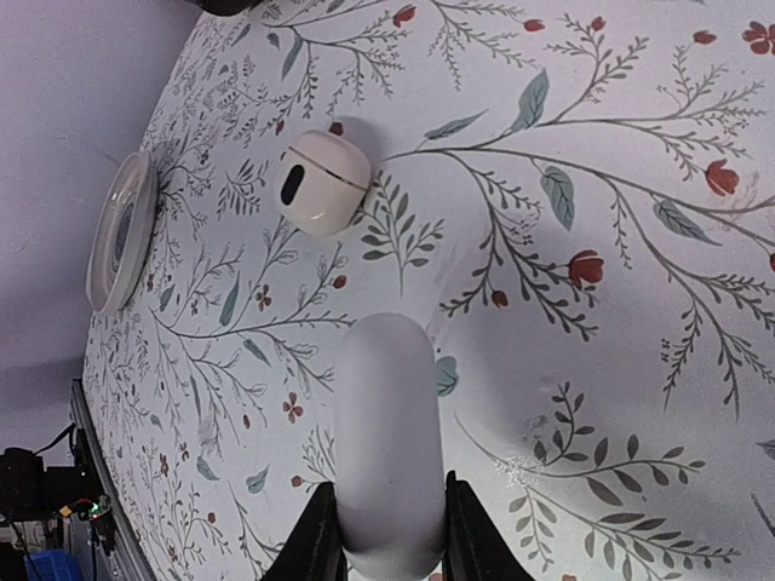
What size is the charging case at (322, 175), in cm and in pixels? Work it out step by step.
True size ≈ 4.3 cm
Opposite edges: (294, 224), (344, 139)
Size in the image = √((344 − 294)² + (224 − 139)²) = 99 px
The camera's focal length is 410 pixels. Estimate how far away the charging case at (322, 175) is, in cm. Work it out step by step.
Distance from the camera = focal length × true size / size in the image = 410 × 4.3 / 99 = 17.8 cm
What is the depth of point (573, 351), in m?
0.115
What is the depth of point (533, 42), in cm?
13.9
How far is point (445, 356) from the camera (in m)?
0.143
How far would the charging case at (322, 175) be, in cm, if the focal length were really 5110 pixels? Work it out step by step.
Distance from the camera = focal length × true size / size in the image = 5110 × 4.3 / 99 = 221.9 cm
